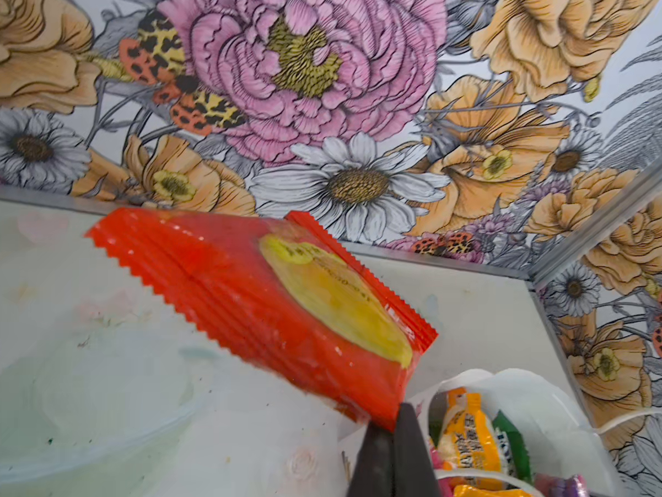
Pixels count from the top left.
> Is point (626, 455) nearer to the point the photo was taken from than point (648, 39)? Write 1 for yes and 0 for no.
0
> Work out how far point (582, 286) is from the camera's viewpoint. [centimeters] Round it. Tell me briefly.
80 cm or so.
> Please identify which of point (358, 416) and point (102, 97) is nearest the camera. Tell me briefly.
point (358, 416)
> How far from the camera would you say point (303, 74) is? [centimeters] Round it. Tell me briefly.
Looks like 49 cm.
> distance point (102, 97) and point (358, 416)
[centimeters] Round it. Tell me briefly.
roughly 55 cm
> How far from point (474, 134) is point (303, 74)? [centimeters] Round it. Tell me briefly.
About 29 cm apart.
